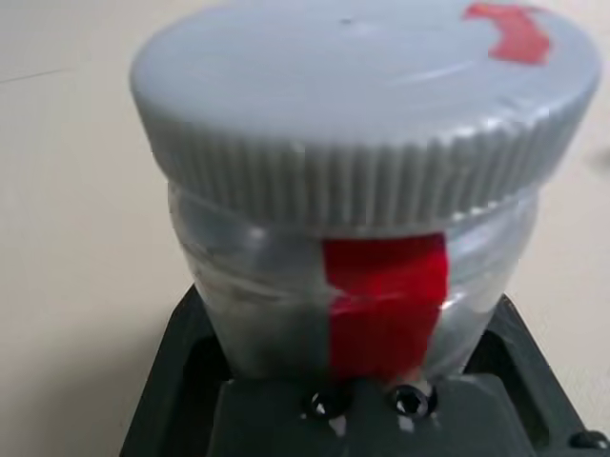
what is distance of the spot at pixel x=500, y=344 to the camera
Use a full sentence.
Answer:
Relative to the camera, the spot at pixel x=500, y=344 sits at a depth of 8 centimeters.
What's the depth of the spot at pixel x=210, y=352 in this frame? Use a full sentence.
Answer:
From the viewpoint of this photo, the spot at pixel x=210, y=352 is 8 centimeters away.
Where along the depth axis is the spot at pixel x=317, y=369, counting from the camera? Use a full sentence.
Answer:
In this image, the depth of the spot at pixel x=317, y=369 is roughly 7 centimeters.
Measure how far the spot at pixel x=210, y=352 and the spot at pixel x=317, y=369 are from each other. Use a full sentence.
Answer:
The segment joining the spot at pixel x=210, y=352 and the spot at pixel x=317, y=369 has a length of 3 centimeters.
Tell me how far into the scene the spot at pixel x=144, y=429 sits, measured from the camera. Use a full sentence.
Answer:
The camera is separated from the spot at pixel x=144, y=429 by 7 centimeters.
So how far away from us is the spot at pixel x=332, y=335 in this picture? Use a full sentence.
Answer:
The spot at pixel x=332, y=335 is at a depth of 6 centimeters.
